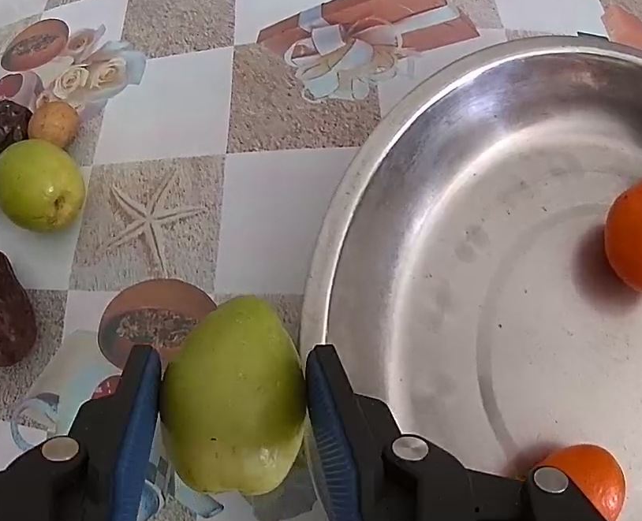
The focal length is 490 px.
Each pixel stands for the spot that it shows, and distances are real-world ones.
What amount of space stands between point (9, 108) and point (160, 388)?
0.172 meters

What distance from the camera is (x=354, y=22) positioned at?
213mm

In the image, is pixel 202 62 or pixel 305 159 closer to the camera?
pixel 305 159

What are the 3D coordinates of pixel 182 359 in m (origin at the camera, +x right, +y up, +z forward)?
(-0.033, -0.024, 0.112)

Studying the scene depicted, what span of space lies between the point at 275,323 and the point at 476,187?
0.342 feet

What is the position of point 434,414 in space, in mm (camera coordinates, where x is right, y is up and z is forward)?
(41, -53, 159)

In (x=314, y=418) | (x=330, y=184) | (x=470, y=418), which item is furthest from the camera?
(x=330, y=184)

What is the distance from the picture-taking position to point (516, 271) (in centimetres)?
17.3

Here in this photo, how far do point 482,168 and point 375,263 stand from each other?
6.3cm

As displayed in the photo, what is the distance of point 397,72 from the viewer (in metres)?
0.203

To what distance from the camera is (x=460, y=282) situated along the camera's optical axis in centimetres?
17.3

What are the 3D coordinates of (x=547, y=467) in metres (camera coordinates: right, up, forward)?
(0.044, -0.039, 0.078)

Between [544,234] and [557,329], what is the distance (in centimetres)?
3.7

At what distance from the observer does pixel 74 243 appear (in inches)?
7.60

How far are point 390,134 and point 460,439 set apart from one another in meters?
0.106

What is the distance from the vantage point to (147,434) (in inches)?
3.72

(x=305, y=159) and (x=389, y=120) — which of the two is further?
(x=305, y=159)

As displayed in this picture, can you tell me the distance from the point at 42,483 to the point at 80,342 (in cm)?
12.8

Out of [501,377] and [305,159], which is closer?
[501,377]

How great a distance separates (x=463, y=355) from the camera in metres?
0.165

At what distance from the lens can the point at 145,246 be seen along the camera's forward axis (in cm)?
19.0

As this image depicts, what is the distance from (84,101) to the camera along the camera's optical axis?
0.219 meters

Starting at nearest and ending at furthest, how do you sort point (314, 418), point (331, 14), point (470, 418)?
point (314, 418)
point (470, 418)
point (331, 14)
